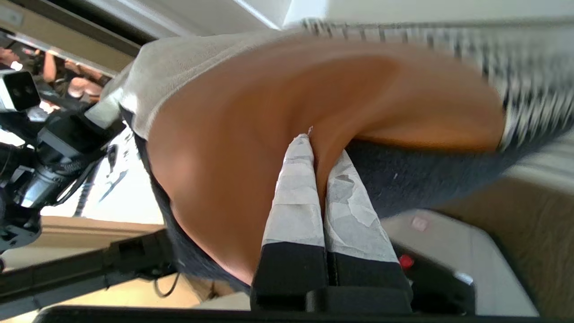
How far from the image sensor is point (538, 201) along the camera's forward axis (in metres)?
0.709

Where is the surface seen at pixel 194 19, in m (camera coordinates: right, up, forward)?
(-0.180, 0.279, 0.560)

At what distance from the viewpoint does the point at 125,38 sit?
2.019 feet

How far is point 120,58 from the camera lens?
626mm

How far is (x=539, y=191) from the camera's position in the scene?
27.97 inches

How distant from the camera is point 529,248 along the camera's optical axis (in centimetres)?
71.2

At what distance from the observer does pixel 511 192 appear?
2.456 ft

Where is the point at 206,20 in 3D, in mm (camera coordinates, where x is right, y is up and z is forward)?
(-160, 282, 572)

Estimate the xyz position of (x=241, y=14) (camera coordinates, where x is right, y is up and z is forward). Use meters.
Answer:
(-0.095, 0.307, 0.595)

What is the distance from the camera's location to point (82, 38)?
58.1 centimetres

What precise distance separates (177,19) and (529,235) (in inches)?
37.20

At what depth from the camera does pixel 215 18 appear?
57.4 cm

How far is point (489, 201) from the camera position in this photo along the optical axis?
0.781 metres
